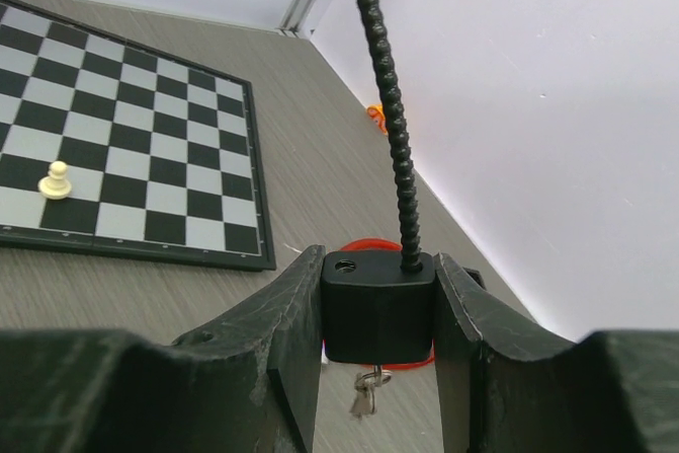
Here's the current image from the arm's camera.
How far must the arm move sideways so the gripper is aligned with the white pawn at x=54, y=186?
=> The left-right offset of the white pawn at x=54, y=186 with respect to the end effector is 26.9 cm left.
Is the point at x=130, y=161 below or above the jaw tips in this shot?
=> The point at x=130, y=161 appears above the jaw tips in the shot.
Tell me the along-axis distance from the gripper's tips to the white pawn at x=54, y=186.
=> Along the tool axis, the white pawn at x=54, y=186 sits beyond the tool tip by 15.6 cm.
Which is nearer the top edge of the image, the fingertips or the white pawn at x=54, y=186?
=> The white pawn at x=54, y=186 is nearer the top of the image than the fingertips.
